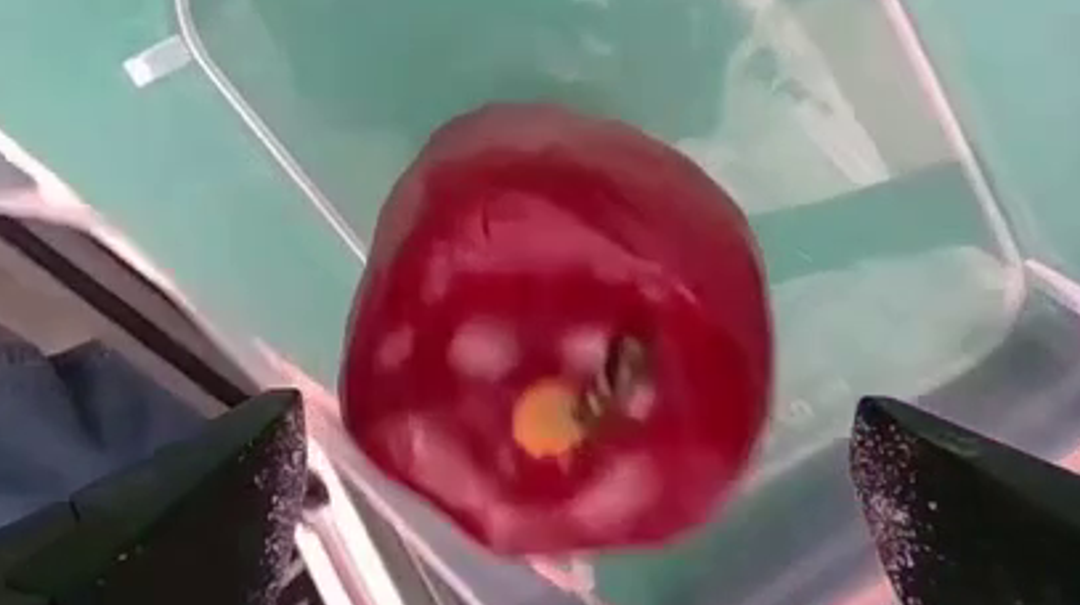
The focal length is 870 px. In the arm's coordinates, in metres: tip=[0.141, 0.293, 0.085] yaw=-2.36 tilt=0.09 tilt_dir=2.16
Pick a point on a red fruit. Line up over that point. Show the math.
Red fruit: at (555, 327)
Spot straight below the gripper: (588, 421)
Gap right in the picture ≈ -0.004 m
Gap up in the picture ≈ 0.013 m
Picture right, in the arm's axes = (cos(yaw), sin(yaw)) = (cos(-2.36), sin(-2.36)) = (-0.710, -0.704)
Picture up, in the arm's axes = (-sin(yaw), cos(yaw)) = (0.704, -0.710)
Move = gap right × picture right + gap up × picture up = -0.004 × (-0.710, -0.704) + 0.013 × (0.704, -0.710) = (0.012, -0.006) m
Target = tip + move = (0.141, 0.293) + (0.012, -0.006) = (0.153, 0.287) m
Length of the move = √(0.012² + (-0.006)²) = 0.013 m
Already lined up (within 0.02 m)? 0.013 < 0.02, so yes
